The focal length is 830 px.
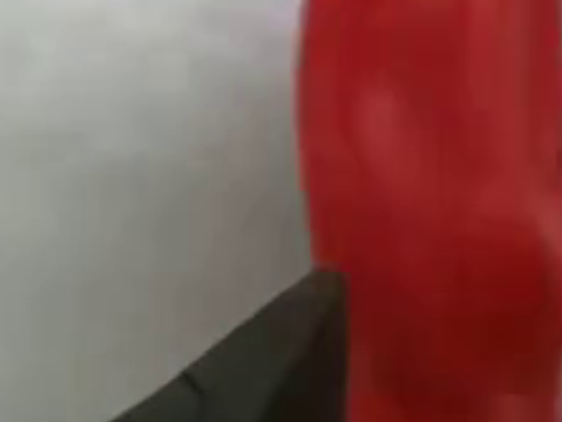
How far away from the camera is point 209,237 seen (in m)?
0.155

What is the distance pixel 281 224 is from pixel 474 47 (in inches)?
2.18

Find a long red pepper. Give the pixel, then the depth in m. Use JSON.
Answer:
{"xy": [441, 136], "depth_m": 0.114}

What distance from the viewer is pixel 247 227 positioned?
15.4 cm

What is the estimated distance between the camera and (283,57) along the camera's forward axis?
14.7 centimetres

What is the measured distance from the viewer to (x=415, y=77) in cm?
11.3

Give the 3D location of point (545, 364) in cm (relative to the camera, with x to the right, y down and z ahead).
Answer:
(4.0, 2.3, 12.1)

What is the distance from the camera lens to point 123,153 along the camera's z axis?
153 mm

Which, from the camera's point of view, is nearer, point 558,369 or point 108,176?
point 558,369

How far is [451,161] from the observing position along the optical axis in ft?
0.376

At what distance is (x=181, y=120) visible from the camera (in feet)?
0.495

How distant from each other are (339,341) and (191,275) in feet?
0.210

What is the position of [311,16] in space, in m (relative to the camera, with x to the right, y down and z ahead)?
(0.005, -0.028, 0.119)

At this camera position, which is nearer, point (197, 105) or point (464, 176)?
point (464, 176)

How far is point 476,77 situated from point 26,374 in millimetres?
102

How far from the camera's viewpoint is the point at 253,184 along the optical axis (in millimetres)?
152

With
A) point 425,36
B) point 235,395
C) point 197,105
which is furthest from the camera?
point 197,105
